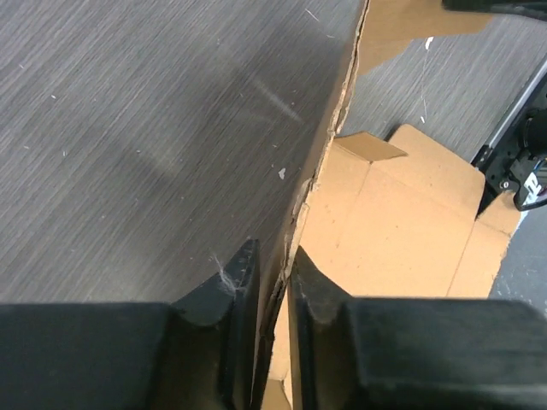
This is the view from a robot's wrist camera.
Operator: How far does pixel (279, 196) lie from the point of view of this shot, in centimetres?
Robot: 33.0 centimetres
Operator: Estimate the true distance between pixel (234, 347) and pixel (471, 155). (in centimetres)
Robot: 44.5 centimetres
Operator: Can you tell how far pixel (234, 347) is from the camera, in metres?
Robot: 0.074 metres
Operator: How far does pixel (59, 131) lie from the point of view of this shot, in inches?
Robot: 10.0 inches
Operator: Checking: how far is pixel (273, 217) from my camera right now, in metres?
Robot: 0.331 metres
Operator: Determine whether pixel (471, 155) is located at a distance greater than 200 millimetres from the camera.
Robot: yes
